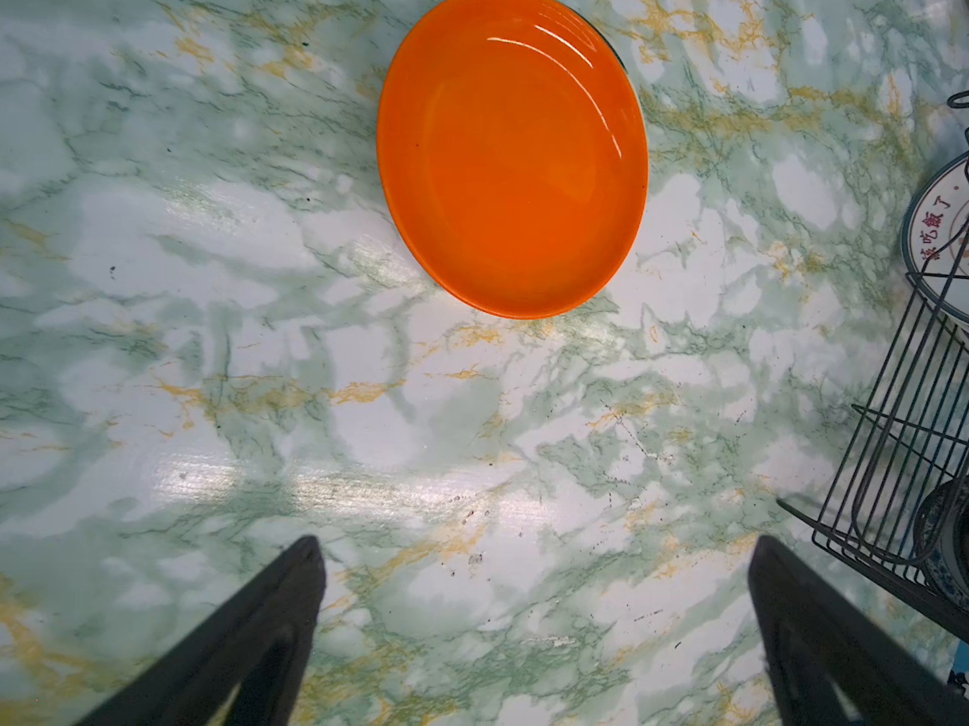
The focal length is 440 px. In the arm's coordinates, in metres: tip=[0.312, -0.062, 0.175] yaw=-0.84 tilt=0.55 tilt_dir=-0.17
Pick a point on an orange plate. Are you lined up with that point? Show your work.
Orange plate: pixel (511, 149)
Going straight down, the gripper lands at: (399, 373)
Offset right in the image ≈ 0.064 m
Offset up in the image ≈ 0.115 m
Image right, in the arm's axes = (cos(yaw), sin(yaw)) = (cos(-0.84), sin(-0.84)) = (0.667, -0.745)
Image up, in the arm's axes = (-sin(yaw), cos(yaw)) = (0.745, 0.667)
Move = offset right × image right + offset up × image up = 0.064 × (0.667, -0.745) + 0.115 × (0.745, 0.667) = (0.128, 0.029) m
Goal = tip + move = (0.312, -0.062) + (0.128, 0.029) = (0.440, -0.033) m
Distance to move = √(0.128² + 0.029²) = 0.131 m
Lined up (within 0.02 m)? 0.131 ≥ 0.02, so no
